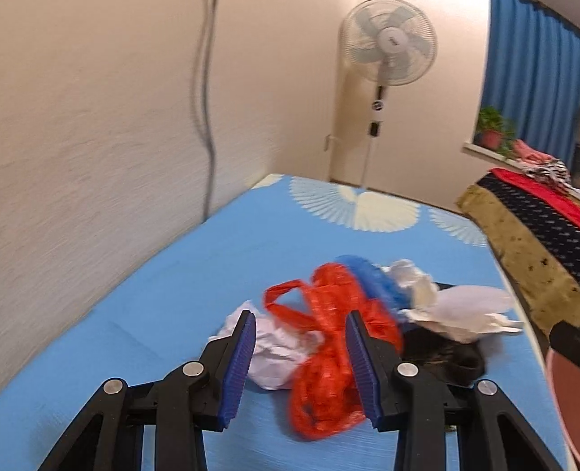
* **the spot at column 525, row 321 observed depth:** 25 centimetres
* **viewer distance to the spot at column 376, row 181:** 153 centimetres
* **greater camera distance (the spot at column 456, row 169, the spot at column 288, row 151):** the spot at column 456, row 169
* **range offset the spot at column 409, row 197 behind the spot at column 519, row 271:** 96 centimetres
